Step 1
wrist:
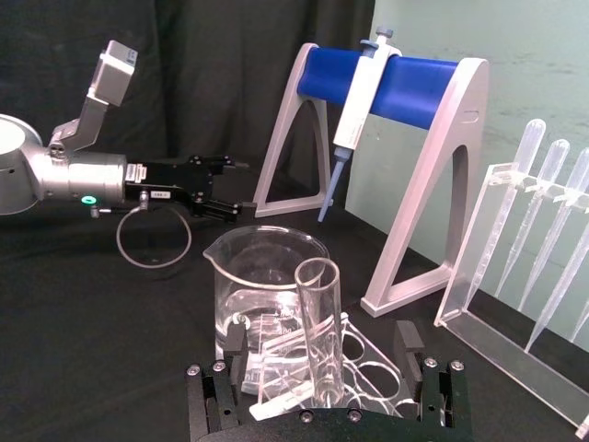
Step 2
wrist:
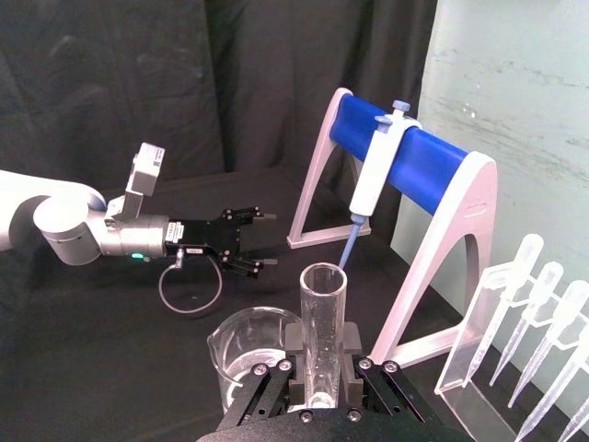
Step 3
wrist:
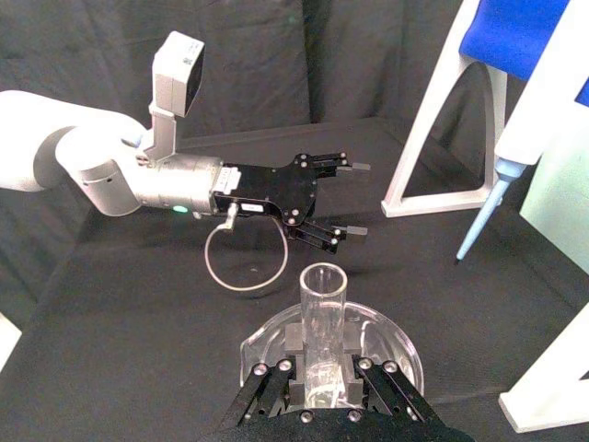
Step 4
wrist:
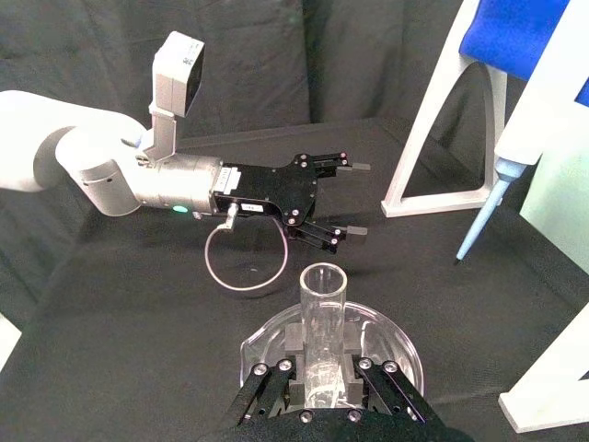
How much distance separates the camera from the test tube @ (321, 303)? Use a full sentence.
Along the camera's viewing axis, the test tube @ (321, 303) is 132 millimeters out.
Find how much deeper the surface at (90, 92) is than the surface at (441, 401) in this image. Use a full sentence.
From the camera, the surface at (90, 92) is more distant than the surface at (441, 401) by 412 millimeters.
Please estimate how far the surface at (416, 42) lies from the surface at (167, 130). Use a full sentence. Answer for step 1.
The distance from the surface at (416, 42) to the surface at (167, 130) is 600 millimeters.
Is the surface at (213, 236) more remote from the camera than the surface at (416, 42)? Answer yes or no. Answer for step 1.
no
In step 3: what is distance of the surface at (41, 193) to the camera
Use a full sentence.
The surface at (41, 193) has a depth from the camera of 840 millimeters.
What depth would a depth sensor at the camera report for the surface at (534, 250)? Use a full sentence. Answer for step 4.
Judging by eye, the surface at (534, 250) is 426 millimeters from the camera.
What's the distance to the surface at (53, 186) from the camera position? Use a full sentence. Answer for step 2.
In camera coordinates, the surface at (53, 186) has a depth of 471 millimeters.
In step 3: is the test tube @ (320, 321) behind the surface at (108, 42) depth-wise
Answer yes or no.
no
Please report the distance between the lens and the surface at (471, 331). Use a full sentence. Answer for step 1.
The distance between the lens and the surface at (471, 331) is 398 millimeters.
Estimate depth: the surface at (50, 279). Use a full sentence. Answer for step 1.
Seen from the camera, the surface at (50, 279) lies at a depth of 417 millimeters.
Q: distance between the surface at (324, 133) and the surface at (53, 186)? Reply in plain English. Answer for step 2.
Straight-line distance, the surface at (324, 133) to the surface at (53, 186): 388 millimeters.
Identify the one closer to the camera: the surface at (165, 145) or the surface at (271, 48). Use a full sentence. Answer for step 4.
Out of the surface at (165, 145) and the surface at (271, 48), closest to the camera is the surface at (165, 145).
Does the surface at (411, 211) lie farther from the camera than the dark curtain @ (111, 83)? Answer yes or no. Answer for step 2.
yes
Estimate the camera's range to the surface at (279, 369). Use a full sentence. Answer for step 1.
The surface at (279, 369) lies at roughly 281 millimeters from the camera.
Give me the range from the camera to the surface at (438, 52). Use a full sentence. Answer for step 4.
The surface at (438, 52) is at a depth of 696 millimeters.
